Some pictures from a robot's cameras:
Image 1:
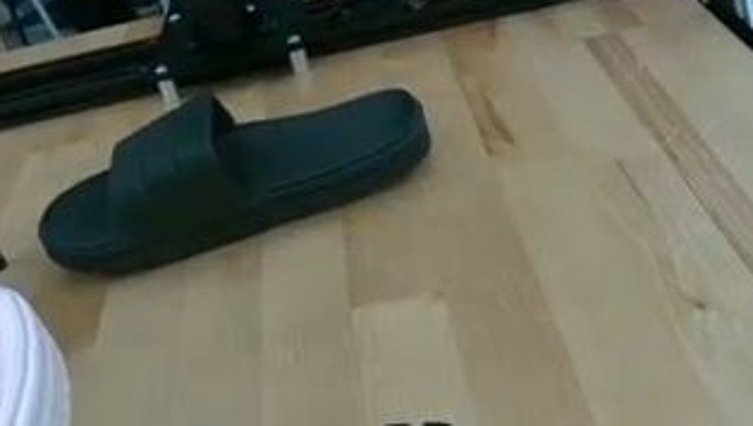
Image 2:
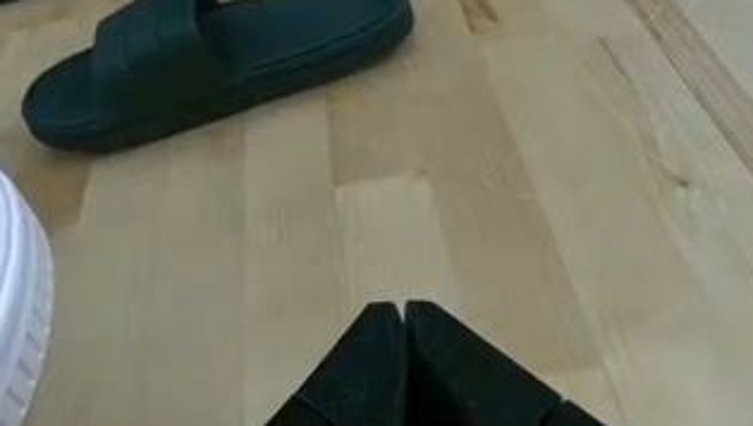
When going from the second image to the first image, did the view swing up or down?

up

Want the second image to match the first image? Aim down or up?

up

